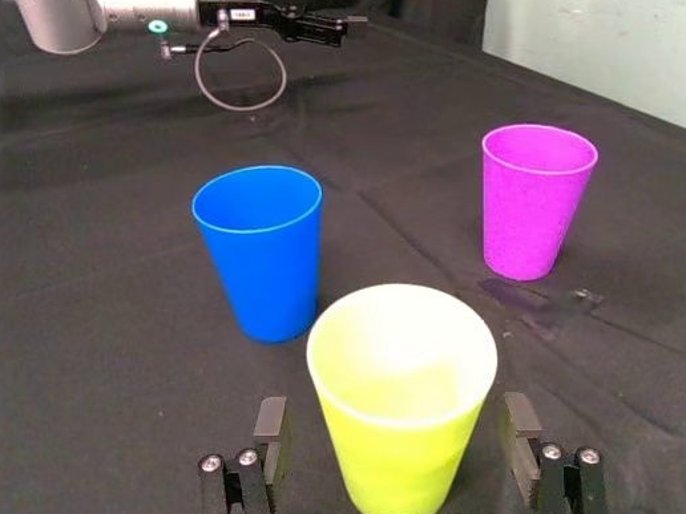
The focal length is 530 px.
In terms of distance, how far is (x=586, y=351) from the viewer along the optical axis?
27.8 cm

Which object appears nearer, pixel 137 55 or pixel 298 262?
pixel 298 262

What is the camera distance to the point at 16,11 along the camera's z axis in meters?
0.806

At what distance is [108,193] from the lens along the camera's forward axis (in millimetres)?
434

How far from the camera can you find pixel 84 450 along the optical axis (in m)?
0.244

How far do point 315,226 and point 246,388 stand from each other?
0.295 ft

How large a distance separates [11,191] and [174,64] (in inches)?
13.28

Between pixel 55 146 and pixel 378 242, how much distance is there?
0.351 metres

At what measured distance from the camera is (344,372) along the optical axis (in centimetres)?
19.8

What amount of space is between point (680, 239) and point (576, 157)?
4.56 inches

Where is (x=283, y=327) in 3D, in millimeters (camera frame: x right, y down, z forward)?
(-32, 38, 286)

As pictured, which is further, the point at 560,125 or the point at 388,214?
the point at 560,125

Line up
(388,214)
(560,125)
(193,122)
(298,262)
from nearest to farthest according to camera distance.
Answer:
(298,262), (388,214), (560,125), (193,122)

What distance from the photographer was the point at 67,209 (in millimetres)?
417

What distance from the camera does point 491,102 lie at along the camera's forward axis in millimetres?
564

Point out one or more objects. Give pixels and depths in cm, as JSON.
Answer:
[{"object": "yellow-green cup", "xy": [400, 395], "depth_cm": 21.1}]

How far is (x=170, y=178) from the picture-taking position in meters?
0.452

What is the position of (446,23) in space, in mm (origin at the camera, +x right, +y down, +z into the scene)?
(194, -442, 967)
